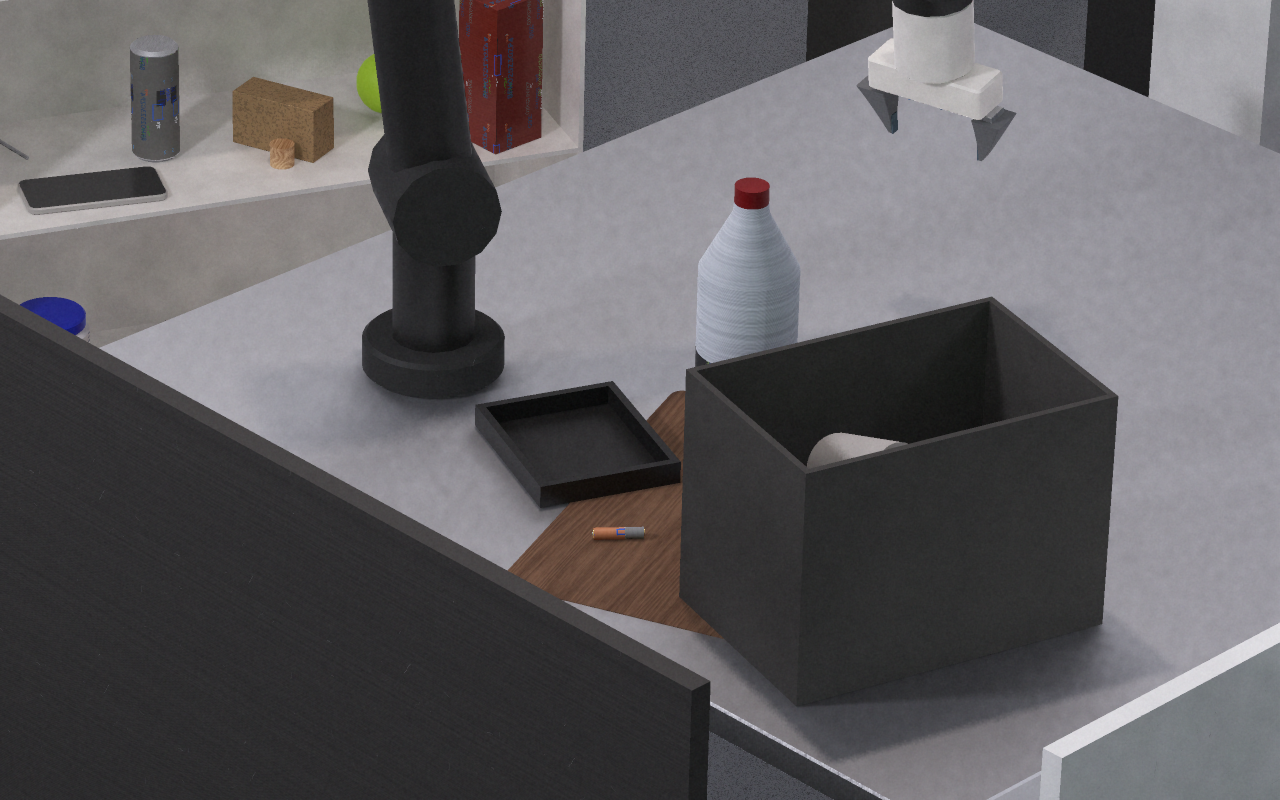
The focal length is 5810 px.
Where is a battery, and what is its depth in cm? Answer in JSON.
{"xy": [618, 533], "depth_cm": 503.3}
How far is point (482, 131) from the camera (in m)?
6.446
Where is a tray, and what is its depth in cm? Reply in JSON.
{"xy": [577, 444], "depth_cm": 518.1}
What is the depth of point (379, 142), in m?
5.247
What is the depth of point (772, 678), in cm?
483.0
